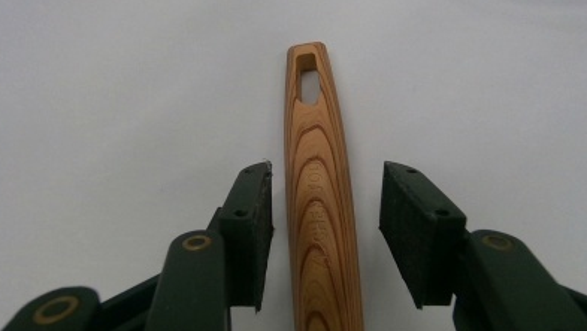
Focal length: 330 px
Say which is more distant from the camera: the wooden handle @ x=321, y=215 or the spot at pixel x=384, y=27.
the spot at pixel x=384, y=27
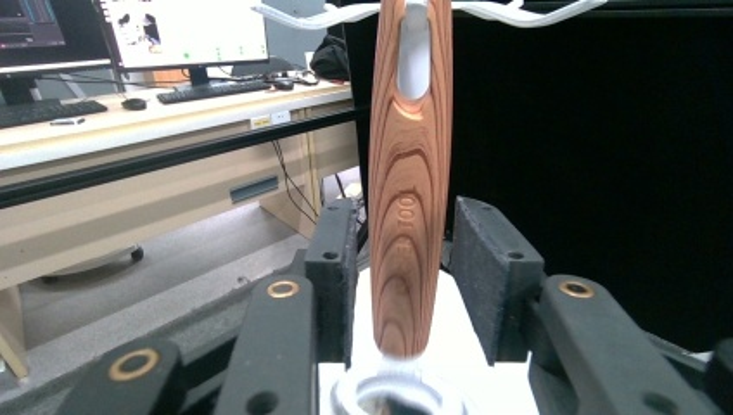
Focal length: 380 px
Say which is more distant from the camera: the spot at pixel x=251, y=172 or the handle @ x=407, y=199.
the spot at pixel x=251, y=172
